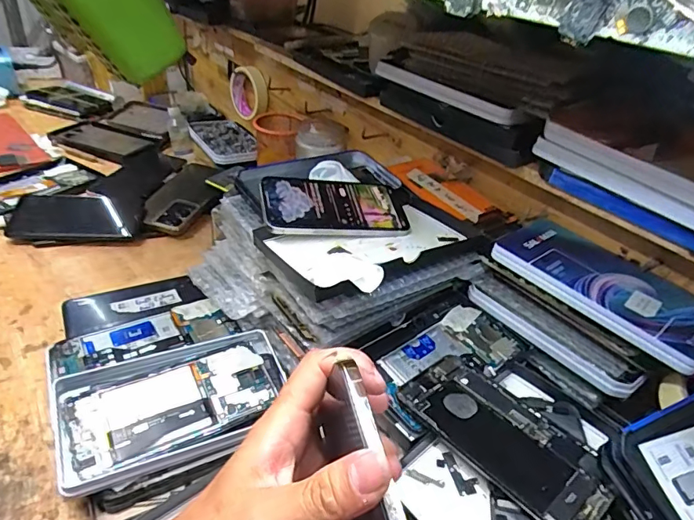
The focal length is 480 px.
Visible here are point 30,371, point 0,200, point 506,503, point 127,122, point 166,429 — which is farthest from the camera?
point 127,122

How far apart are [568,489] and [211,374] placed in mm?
288

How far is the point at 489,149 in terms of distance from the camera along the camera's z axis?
0.455 m

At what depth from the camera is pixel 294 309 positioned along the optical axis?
1.441 feet

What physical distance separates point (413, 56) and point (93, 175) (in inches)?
20.19

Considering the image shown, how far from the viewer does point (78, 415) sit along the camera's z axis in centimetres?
36.6

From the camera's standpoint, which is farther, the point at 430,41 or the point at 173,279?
the point at 173,279

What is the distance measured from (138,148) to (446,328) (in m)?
0.632

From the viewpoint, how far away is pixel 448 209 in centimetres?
51.8

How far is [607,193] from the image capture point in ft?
1.280

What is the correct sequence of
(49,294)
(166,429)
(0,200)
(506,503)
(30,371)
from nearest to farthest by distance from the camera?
(506,503), (166,429), (30,371), (49,294), (0,200)

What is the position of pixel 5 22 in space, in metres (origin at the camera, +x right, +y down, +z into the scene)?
(-0.821, -0.573, 1.148)

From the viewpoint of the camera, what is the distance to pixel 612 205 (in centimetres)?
39.2

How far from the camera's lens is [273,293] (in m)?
0.456

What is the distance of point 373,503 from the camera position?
198mm

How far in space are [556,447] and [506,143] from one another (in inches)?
10.12

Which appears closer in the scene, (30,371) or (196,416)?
(196,416)

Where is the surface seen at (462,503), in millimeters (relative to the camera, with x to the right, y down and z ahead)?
(80, 169, 330)

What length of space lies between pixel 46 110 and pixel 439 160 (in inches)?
29.08

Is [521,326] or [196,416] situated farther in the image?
[521,326]

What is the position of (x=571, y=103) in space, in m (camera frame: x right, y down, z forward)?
(0.189, -0.132, 0.402)

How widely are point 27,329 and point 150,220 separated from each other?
0.212 metres

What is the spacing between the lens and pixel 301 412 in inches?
9.85
